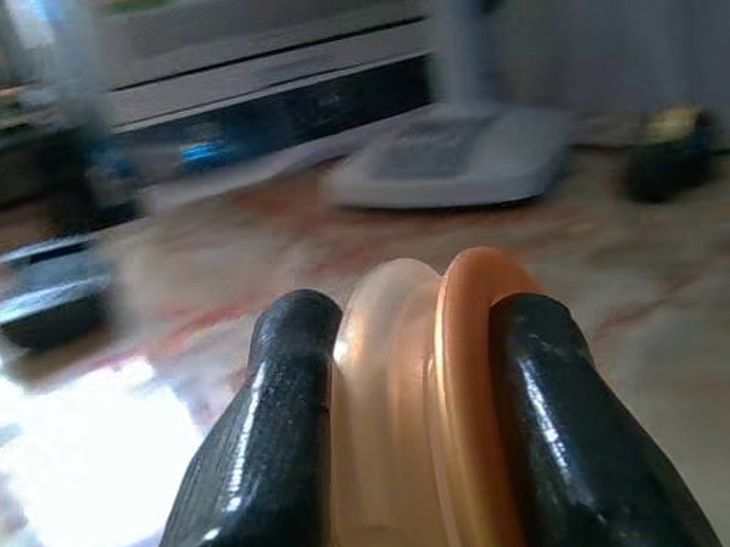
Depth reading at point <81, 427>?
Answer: 34.9 cm
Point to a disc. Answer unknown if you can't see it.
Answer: <467, 373>
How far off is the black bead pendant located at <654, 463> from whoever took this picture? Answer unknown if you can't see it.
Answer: unknown
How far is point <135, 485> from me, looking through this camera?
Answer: 29.8 cm
